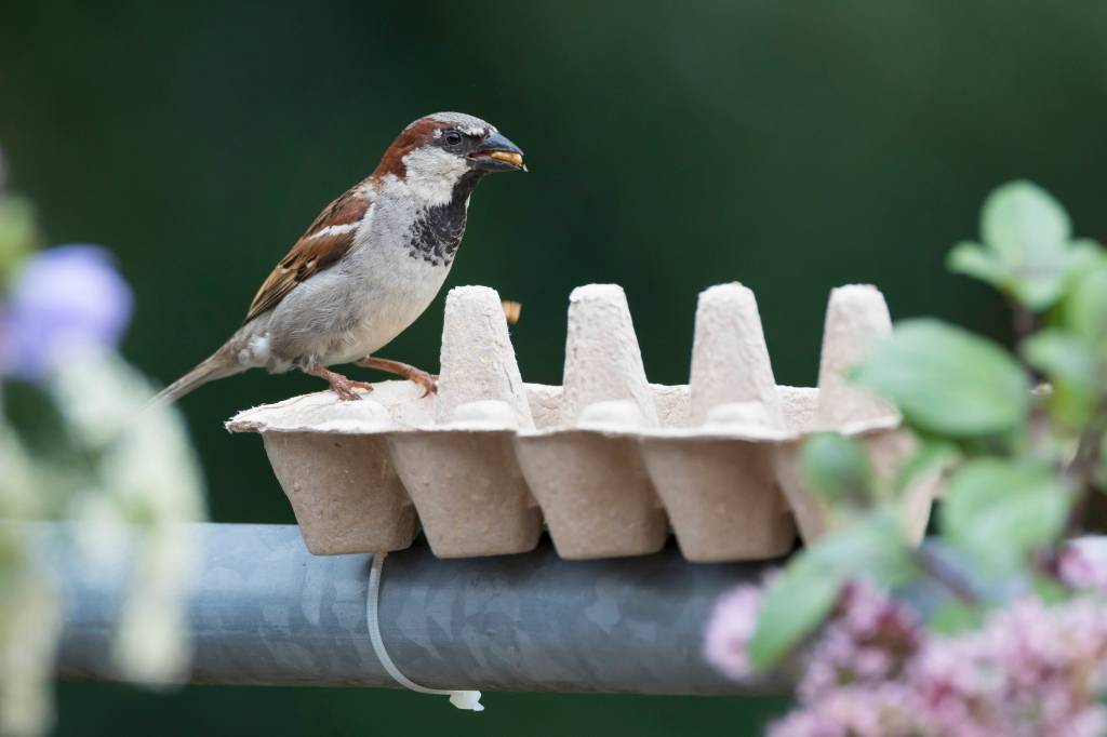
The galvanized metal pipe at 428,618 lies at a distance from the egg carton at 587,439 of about 11.2 cm.
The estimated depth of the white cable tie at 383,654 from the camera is 89.3 cm.
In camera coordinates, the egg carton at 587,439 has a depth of 81.6 cm.
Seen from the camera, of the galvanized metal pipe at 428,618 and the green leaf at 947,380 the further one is the galvanized metal pipe.
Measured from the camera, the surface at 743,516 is 80.7 cm away.
